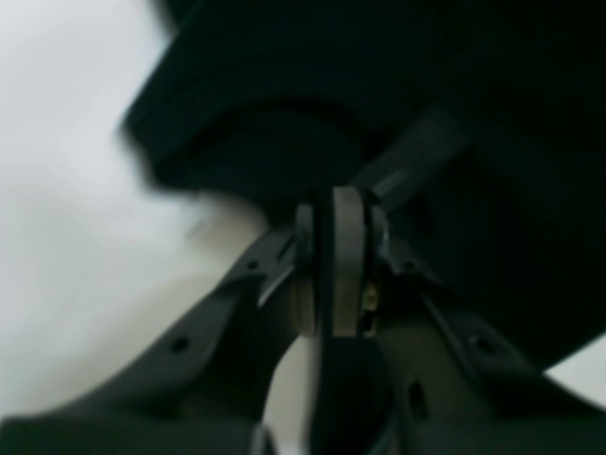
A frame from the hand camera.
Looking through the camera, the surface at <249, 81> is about 16.8cm away.
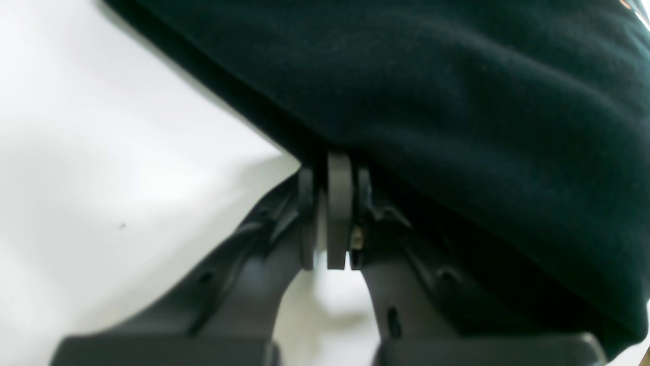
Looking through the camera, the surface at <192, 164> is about 10.5cm away.
